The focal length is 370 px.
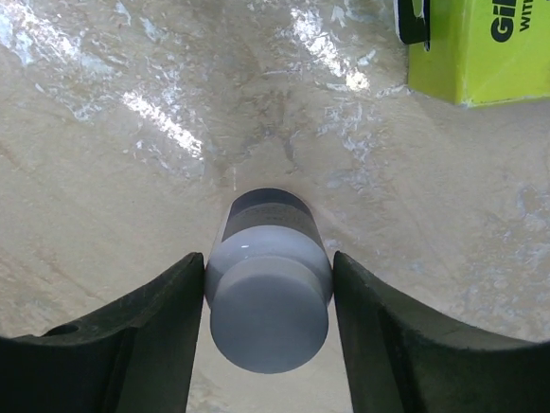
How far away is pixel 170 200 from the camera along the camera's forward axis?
19.9 centimetres

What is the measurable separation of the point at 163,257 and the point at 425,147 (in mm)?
156

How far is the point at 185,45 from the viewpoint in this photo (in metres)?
0.168

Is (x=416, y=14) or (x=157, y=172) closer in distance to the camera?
(x=416, y=14)

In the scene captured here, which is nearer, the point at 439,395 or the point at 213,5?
the point at 439,395

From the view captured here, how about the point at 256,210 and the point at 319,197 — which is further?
the point at 319,197

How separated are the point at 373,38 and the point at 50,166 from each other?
170 mm

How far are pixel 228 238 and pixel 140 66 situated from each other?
0.094 metres

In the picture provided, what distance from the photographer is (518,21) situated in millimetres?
122

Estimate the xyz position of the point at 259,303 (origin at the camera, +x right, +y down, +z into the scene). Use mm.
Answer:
(-5, 32, 122)

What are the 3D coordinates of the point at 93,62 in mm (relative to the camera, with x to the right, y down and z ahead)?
(-83, -66, 169)

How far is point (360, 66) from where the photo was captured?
0.176m

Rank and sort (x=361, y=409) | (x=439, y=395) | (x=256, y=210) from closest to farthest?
1. (x=439, y=395)
2. (x=361, y=409)
3. (x=256, y=210)

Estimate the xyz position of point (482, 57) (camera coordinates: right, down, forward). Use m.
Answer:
(0.070, -0.050, 0.126)

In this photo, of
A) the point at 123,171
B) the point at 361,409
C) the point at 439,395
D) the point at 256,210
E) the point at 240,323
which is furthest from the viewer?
the point at 123,171

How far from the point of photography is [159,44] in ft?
0.550

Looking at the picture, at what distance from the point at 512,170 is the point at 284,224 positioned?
5.57 inches

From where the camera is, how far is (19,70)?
169mm

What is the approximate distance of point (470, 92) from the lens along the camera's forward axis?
0.429 feet

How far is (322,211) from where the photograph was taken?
8.12 inches

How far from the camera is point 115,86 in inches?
6.85

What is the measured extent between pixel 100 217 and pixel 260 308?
123mm

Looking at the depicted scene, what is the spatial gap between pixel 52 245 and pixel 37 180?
0.130ft
